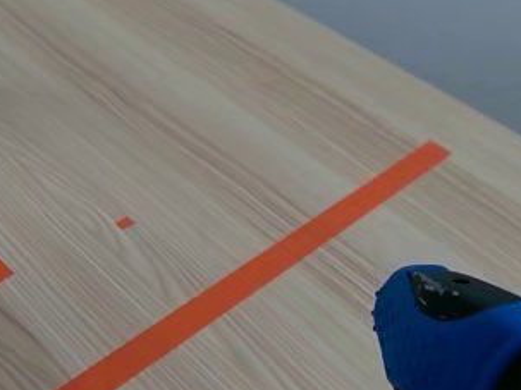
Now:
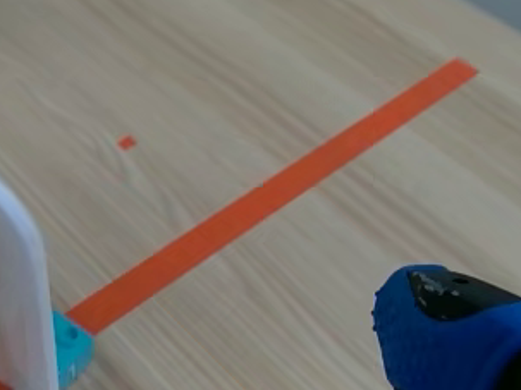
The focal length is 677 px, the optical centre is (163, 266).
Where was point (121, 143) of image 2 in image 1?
[119, 223]
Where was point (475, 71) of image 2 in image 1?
[447, 153]
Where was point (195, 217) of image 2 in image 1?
[188, 292]
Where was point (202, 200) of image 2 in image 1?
[194, 276]
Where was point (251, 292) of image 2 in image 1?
[241, 363]
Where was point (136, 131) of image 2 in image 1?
[133, 212]
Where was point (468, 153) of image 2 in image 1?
[442, 230]
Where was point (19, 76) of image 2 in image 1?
[25, 161]
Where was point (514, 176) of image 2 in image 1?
[485, 250]
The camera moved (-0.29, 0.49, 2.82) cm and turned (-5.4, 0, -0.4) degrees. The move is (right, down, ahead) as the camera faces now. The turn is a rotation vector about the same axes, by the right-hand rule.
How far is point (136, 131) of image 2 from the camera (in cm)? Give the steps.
Match in image 1: (133, 212)
Lens distortion: small
Without the rotation = (133, 212) rotated by (5.4, 0, 0.4) degrees = (133, 147)
Disparity in y = 147 - 131 = 16 px
Pixels from centre = 147 - 266 = -119 px
Depth = (focal length * move down - pixels from centre * move ahead) / disparity = (677 * 0.49 - (-119) * 2.82) / 16 = (331.73 - (-335.58)) / 16 = 667.31 / 16 = 41.7 cm
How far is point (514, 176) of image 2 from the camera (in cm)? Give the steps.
Match in image 1: (485, 250)
Lens distortion: small
Without the rotation = (485, 250) rotated by (5.4, 0, 0.4) degrees = (487, 188)
Disparity in x = 487 - 514 = -27 px
Pixels from centre = 487 - 163 = 324 px
Depth = (focal length * move right - pixels from centre * move ahead) / disparity = (677 * (-0.29) - 324 * 2.82) / (-27) = (-196.33 - 913.68) / (-27) = -1110.01 / (-27) = 41.1 cm
